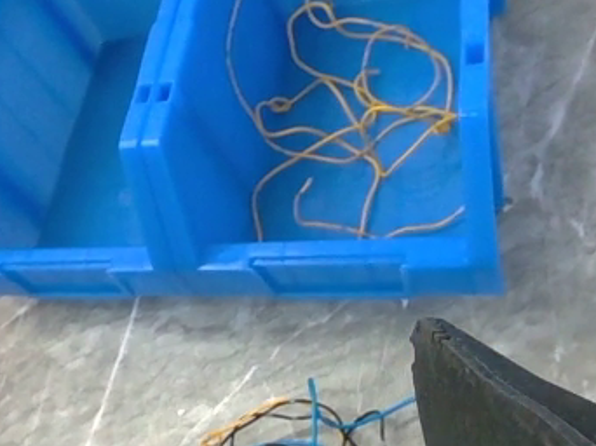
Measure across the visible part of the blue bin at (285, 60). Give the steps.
True size ≈ 15.2 cm
Edge pixels: (162, 60), (490, 60)
Apparent size = 490 - 162 = 328 px
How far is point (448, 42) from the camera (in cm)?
44.5
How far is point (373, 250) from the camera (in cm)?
34.0
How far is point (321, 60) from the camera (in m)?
0.472
